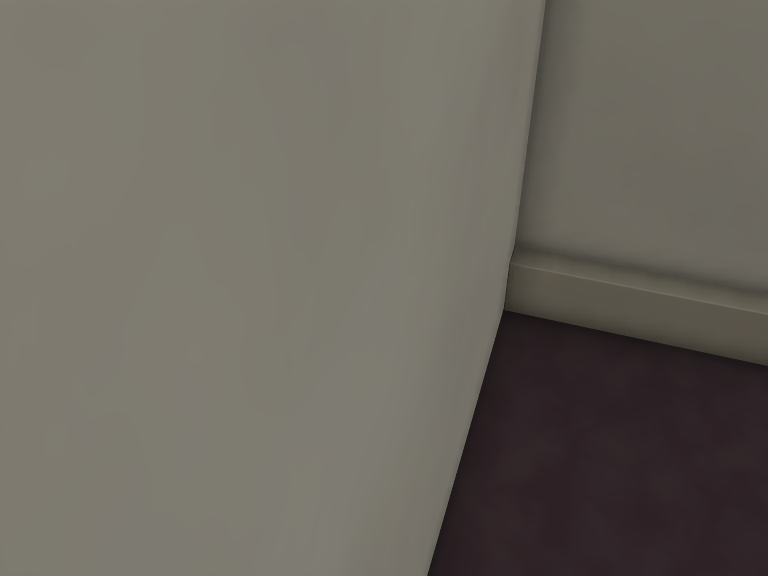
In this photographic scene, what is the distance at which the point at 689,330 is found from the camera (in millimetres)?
806

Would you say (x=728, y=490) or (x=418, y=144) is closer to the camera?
(x=418, y=144)

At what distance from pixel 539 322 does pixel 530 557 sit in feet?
0.938

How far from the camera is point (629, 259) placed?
800 millimetres

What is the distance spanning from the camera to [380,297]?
0.282 metres

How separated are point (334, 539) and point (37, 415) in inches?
8.13

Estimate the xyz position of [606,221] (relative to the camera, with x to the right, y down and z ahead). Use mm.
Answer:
(235, -70, 774)

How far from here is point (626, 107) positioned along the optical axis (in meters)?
0.675

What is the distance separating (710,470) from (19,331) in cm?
75.0

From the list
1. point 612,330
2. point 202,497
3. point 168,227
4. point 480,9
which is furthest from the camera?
point 612,330

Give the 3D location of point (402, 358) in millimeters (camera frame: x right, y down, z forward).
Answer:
(9, 34, 348)

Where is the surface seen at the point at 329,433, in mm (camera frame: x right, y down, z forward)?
(-19, 50, 252)

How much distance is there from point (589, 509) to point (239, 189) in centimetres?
64.0

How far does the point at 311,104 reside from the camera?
0.580 feet

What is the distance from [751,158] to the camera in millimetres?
672

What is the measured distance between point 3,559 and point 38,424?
0.019 m

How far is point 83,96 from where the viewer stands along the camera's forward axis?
0.099 meters

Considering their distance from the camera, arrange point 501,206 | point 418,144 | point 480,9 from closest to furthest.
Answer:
point 418,144, point 480,9, point 501,206

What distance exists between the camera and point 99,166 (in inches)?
4.16

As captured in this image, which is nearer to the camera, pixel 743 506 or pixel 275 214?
pixel 275 214

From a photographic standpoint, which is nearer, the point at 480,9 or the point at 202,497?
the point at 202,497

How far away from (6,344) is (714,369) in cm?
82.8

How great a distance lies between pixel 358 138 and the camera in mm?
217
